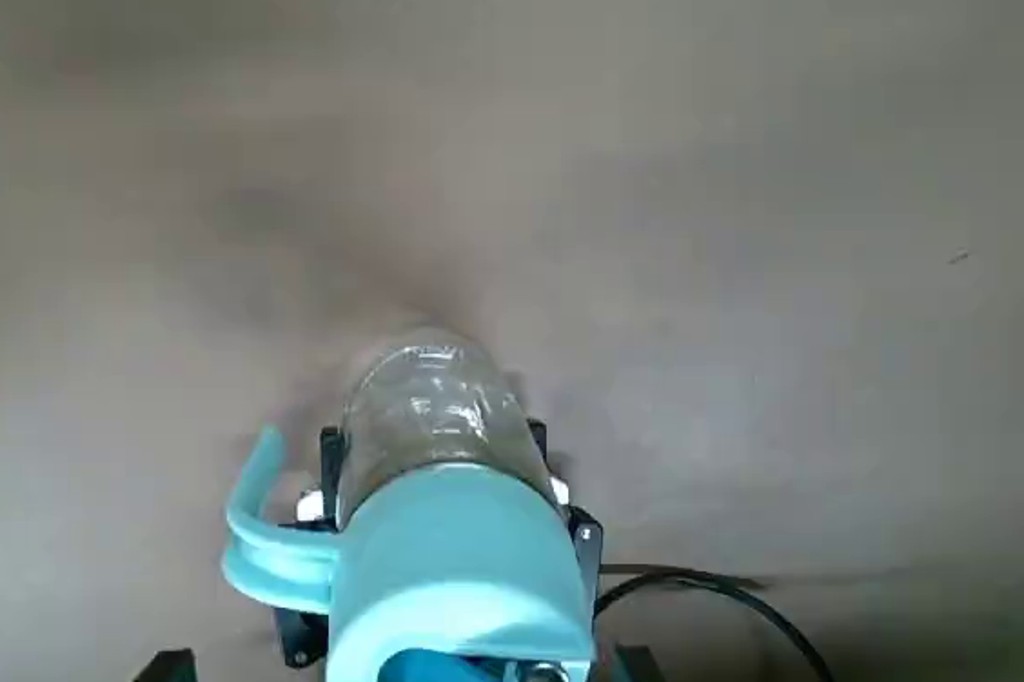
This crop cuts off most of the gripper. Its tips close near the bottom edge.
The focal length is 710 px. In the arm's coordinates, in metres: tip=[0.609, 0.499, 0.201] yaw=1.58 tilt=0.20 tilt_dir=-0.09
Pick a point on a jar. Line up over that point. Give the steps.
Jar: pixel (431, 403)
Spot straight below the gripper: (408, 653)
Error right in the image ≈ 0.002 m
Error up in the image ≈ 0.031 m
Image right, in the arm's axes = (cos(yaw), sin(yaw)) = (cos(1.58), sin(1.58)) = (-0.009, 1.000)
Image up, in the arm's axes = (-sin(yaw), cos(yaw)) = (-1.000, -0.009)
Move = error right * image right + error up * image up = 0.002 * (-0.009, 1.000) + 0.031 * (-1.000, -0.009) = (-0.031, 0.002) m
Target = tip + move = (0.609, 0.499) + (-0.031, 0.002) = (0.578, 0.501) m
Distance to move = sqrt((-0.031)^2 + 0.002^2) = 0.031 m
Lined up already (within 0.02 m)? 0.031 >= 0.02, so no
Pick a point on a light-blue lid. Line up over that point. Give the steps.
Light-blue lid: pixel (454, 604)
Spot straight below the gripper: (408, 653)
Error right in the image ≈ 0.011 m
Error up in the image ≈ 0.024 m
Image right, in the arm's axes = (cos(yaw), sin(yaw)) = (cos(1.58), sin(1.58)) = (-0.009, 1.000)
Image up, in the arm's axes = (-sin(yaw), cos(yaw)) = (-1.000, -0.009)
Move = error right * image right + error up * image up = 0.011 * (-0.009, 1.000) + 0.024 * (-1.000, -0.009) = (-0.024, 0.011) m
Target = tip + move = (0.609, 0.499) + (-0.024, 0.011) = (0.585, 0.510) m
Distance to move = sqrt((-0.024)^2 + 0.011^2) = 0.026 m
Lined up already (within 0.02 m)? 0.026 >= 0.02, so no
